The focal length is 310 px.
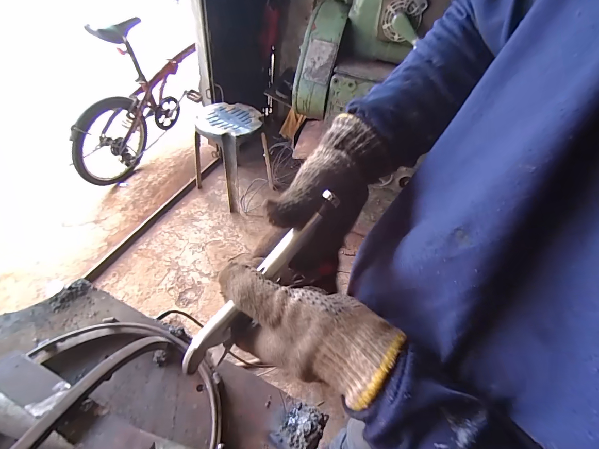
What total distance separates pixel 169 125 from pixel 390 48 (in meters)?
1.346

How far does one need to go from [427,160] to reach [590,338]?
177 millimetres

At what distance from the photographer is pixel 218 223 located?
156.1 centimetres

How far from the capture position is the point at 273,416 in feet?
1.033

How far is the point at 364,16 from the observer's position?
1042 millimetres

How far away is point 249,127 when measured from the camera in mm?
1407

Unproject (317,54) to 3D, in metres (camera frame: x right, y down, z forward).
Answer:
(0.065, -0.602, 1.092)

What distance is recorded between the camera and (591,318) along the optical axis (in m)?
0.137

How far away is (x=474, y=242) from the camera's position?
17.9 centimetres

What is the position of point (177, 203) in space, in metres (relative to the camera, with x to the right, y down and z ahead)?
(-0.637, -0.111, 1.603)

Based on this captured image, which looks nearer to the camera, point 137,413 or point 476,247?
point 476,247

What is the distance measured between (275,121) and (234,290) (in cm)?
230.1

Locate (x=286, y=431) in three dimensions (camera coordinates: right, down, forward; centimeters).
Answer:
(-1.3, 20.7, 30.7)

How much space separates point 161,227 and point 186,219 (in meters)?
0.124

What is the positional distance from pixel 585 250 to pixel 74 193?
1975 mm

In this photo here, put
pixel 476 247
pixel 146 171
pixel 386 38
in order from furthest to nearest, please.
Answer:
pixel 146 171 > pixel 386 38 > pixel 476 247

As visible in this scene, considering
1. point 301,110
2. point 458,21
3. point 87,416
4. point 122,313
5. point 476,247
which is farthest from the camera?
point 301,110

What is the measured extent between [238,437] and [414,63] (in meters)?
0.405

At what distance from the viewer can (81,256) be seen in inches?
55.07

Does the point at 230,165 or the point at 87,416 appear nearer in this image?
the point at 87,416

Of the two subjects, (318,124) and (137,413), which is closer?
(137,413)

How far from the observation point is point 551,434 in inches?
6.61

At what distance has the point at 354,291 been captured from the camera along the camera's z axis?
12.03 inches
